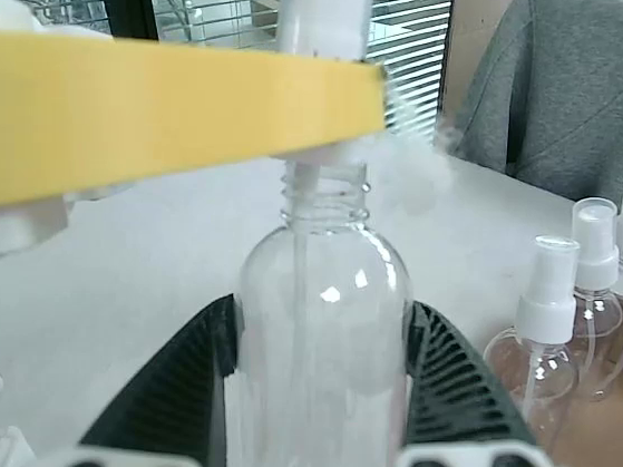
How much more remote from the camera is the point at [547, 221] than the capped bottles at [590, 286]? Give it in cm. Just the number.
24.7

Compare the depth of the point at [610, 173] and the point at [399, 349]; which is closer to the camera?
point at [399, 349]

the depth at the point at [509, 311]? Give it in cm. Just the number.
38.9

